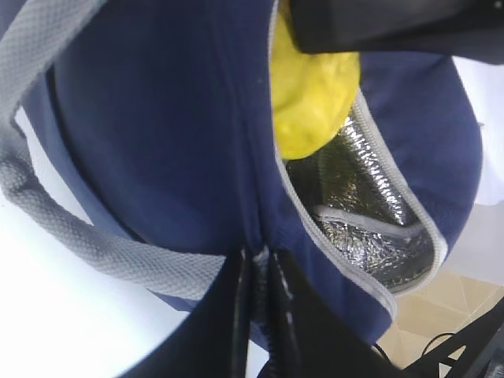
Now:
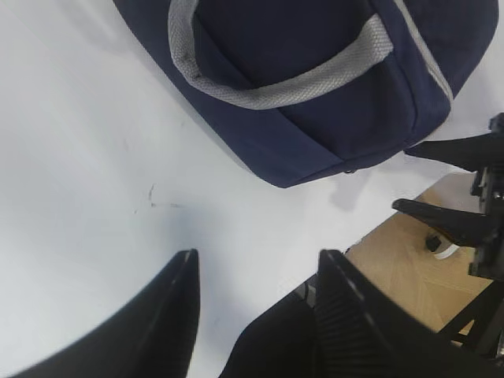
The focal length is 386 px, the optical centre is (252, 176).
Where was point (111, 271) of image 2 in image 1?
[135, 290]
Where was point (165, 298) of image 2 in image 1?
on the gripper
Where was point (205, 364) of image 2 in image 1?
out of view
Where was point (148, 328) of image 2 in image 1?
on the gripper
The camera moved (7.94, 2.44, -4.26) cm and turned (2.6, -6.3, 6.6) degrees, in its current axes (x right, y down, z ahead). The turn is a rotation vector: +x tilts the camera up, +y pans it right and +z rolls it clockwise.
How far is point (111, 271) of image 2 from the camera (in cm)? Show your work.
In image 1: (135, 290)
Lens distortion: small
Without the rotation = (135, 290) rotated by (-2.6, 6.3, -6.6) degrees = (193, 316)
Disparity in x = 193 - 111 = 82 px
Pixels from centre = 193 - 252 = -59 px
Depth = (focal length · move right - pixels from centre · move ahead) / disparity = (386 · 7.94 - (-59) · (-4.26)) / 82 = (3064.84 - 251.34) / 82 = 2813.5 / 82 = 34.3 cm
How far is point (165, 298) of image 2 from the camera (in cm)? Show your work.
In image 1: it moves with the camera, so can't triangulate
Depth ≈ 8.7 cm
